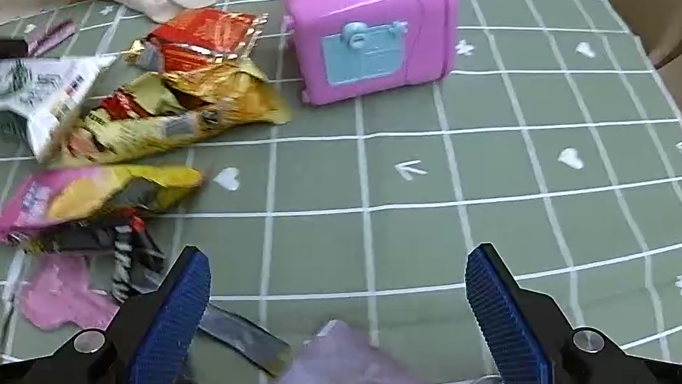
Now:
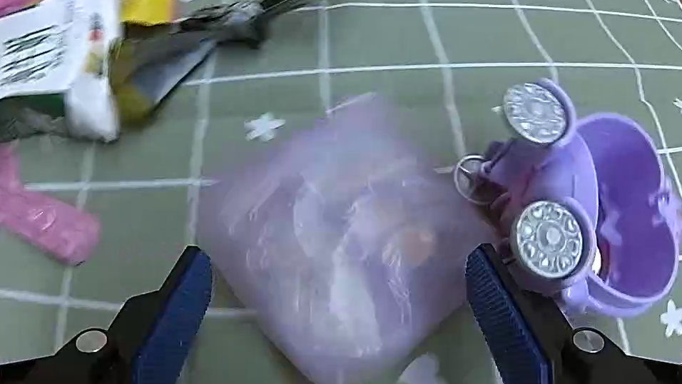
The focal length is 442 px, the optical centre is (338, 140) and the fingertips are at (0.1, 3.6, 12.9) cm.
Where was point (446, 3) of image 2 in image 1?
[480, 200]
